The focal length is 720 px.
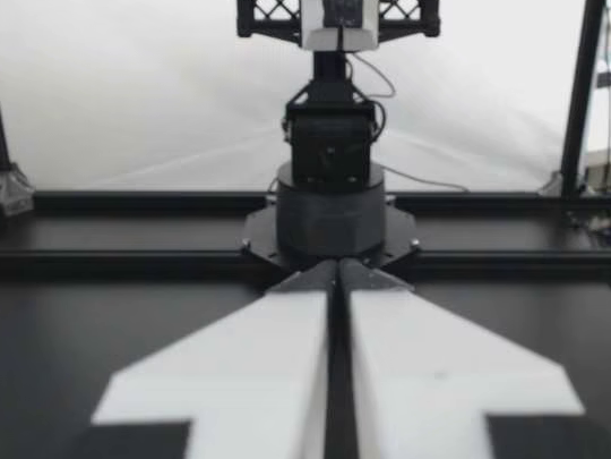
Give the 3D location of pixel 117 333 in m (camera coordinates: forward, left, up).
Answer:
(0.703, 0.180, -0.100)

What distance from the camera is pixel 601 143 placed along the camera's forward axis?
112.0 cm

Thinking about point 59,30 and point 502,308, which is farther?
point 59,30

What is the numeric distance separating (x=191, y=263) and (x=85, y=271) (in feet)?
0.387

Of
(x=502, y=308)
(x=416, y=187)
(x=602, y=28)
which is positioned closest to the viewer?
(x=502, y=308)

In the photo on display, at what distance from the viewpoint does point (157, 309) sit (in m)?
0.738

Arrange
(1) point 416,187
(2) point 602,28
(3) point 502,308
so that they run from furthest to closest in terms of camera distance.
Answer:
1. (1) point 416,187
2. (2) point 602,28
3. (3) point 502,308

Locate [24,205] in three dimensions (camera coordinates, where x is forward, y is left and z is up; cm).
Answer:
(96.8, 36.7, 3.1)

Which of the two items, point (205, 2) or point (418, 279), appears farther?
point (205, 2)

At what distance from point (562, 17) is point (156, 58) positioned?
540 millimetres

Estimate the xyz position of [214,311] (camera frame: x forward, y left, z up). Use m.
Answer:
(0.732, 0.091, -0.082)

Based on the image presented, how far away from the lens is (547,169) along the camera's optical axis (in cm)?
97.6

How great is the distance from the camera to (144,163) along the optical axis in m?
1.061

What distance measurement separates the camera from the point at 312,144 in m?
0.710

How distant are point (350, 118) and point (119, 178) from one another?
1.591 feet

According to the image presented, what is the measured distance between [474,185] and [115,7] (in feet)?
1.761

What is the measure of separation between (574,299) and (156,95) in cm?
62.4

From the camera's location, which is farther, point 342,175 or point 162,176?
point 162,176

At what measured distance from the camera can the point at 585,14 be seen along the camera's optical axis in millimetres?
860

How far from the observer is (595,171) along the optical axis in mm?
1104

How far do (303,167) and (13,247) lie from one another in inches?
13.65

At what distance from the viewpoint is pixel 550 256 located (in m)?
0.781

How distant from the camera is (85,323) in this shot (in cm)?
72.0
